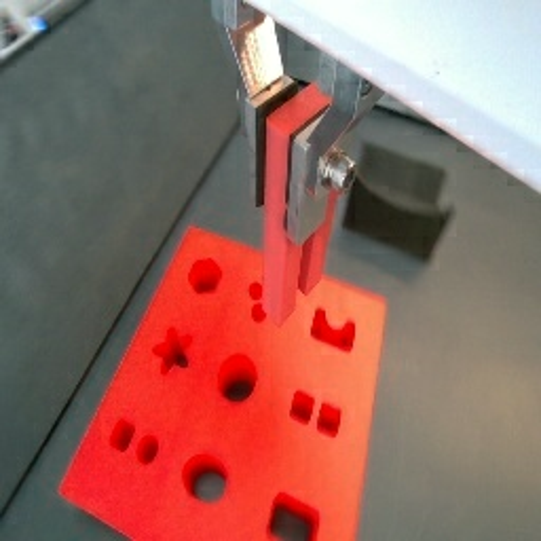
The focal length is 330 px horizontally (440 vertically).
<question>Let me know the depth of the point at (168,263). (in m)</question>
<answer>0.427</answer>
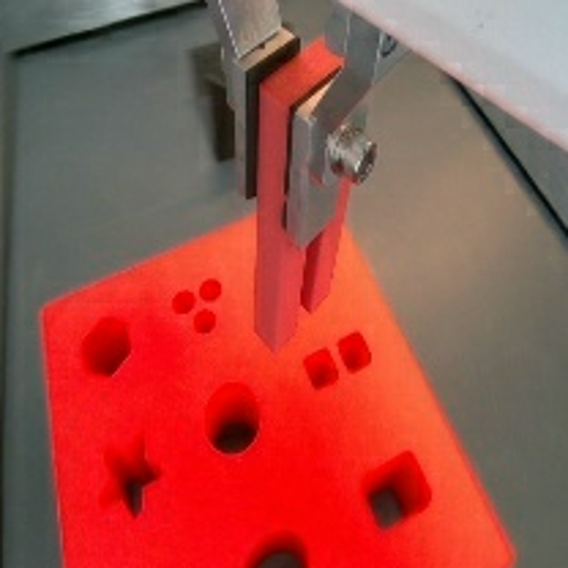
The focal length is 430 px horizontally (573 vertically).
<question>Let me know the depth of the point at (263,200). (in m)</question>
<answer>0.140</answer>
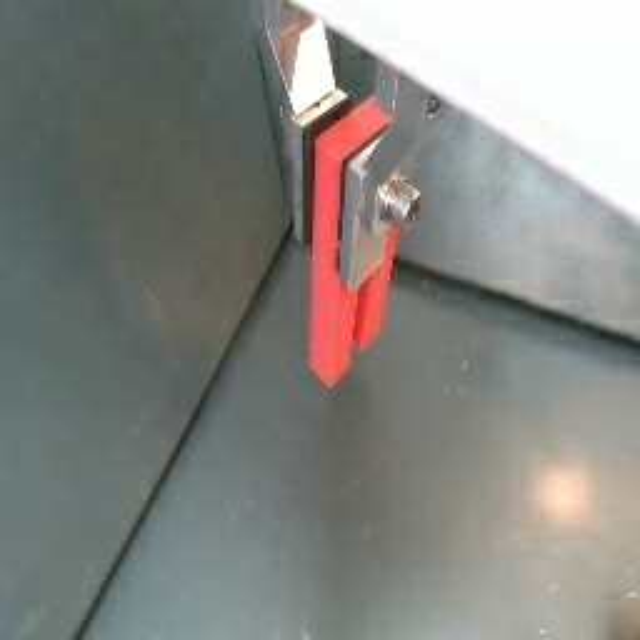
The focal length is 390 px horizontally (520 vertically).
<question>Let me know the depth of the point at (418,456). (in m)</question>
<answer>0.205</answer>
